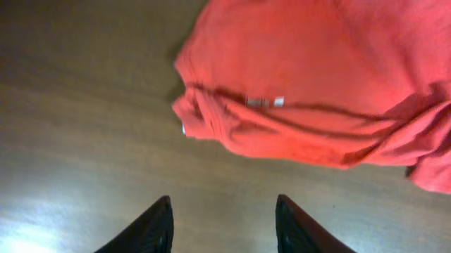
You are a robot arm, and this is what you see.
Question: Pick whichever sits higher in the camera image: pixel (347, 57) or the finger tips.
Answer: pixel (347, 57)

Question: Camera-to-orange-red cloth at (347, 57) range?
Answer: 0.414 meters

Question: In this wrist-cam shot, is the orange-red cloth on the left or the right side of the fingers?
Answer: right

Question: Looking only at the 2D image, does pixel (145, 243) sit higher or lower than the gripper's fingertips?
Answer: lower

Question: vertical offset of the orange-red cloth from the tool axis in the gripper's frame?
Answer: up: 0.005 meters

